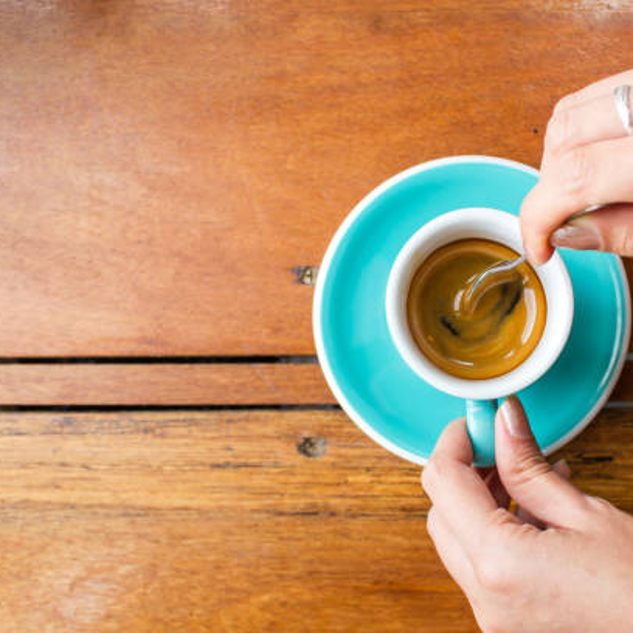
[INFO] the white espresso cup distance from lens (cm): 25.9
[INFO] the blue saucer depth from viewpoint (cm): 28.6
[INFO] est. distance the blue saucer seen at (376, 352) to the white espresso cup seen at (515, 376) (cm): 5.4
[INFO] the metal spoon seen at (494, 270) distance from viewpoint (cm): 28.6
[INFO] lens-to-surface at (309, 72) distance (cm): 30.2
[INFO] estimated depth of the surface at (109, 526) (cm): 29.8
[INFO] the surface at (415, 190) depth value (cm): 28.5
